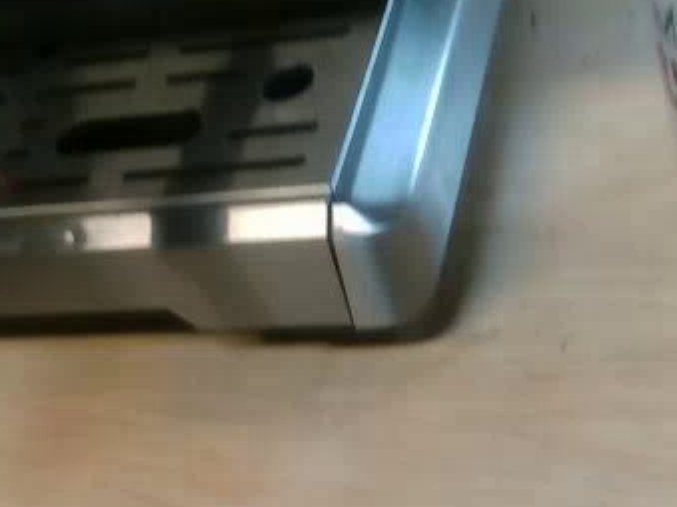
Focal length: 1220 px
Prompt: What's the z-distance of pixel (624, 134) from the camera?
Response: 433 mm.

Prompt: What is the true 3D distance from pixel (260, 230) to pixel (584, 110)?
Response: 142 mm.

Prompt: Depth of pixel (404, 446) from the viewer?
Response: 374 mm.

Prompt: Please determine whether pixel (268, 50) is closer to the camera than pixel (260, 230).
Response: No.

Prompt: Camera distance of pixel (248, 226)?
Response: 381 mm.

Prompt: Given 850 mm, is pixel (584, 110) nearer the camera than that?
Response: Yes.

